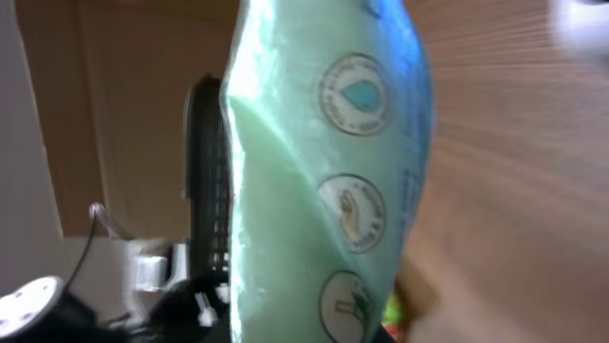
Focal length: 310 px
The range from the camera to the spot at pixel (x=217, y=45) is 83.9 centimetres.
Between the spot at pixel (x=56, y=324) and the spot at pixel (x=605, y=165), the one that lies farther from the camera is the spot at pixel (x=56, y=324).
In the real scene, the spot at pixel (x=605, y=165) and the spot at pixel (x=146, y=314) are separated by 36.8 centimetres, point to point.
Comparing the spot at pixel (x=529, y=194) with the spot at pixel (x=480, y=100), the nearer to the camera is the spot at pixel (x=529, y=194).
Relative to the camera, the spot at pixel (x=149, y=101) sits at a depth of 87.1 centimetres.
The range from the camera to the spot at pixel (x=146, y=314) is 29.5 centimetres.
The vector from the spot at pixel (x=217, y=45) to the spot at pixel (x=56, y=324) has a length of 74.6 centimetres.
